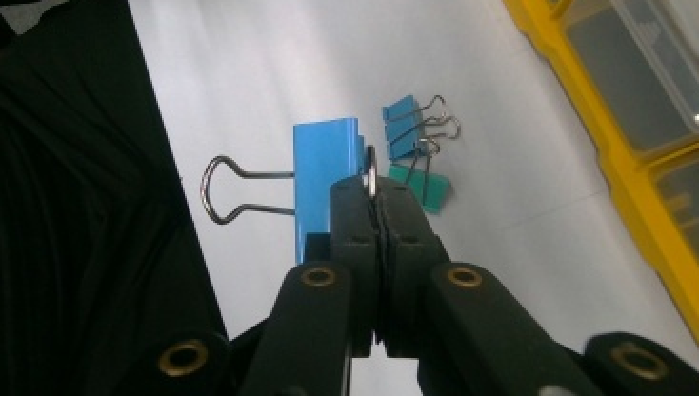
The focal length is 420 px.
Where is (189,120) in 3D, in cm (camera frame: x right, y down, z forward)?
(-12.8, -6.1, 32.5)

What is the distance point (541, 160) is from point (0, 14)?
0.563 m

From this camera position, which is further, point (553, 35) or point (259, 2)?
point (259, 2)

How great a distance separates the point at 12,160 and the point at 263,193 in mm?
224

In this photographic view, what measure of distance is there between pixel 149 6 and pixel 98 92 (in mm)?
102

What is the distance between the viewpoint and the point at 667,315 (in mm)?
281

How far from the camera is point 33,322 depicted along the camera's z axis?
1.017 ft

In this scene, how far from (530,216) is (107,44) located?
0.413m

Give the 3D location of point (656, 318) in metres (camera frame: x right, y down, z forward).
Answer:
(0.204, 0.081, 0.281)

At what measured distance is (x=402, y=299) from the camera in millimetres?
83

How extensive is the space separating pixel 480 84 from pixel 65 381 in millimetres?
411

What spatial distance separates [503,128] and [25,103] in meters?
0.425

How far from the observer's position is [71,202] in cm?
35.4

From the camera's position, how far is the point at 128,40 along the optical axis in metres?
0.397

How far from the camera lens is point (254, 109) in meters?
0.324

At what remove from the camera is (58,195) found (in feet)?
1.147

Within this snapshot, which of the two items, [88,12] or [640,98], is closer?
[640,98]

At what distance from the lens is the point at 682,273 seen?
0.261 meters

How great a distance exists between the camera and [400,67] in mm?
326

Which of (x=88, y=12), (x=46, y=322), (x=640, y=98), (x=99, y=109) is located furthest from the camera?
(x=88, y=12)

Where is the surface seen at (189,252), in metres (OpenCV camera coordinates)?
(-0.150, 0.051, 0.382)

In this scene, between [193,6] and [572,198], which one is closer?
[572,198]

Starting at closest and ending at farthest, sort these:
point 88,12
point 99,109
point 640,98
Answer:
point 640,98 < point 99,109 < point 88,12
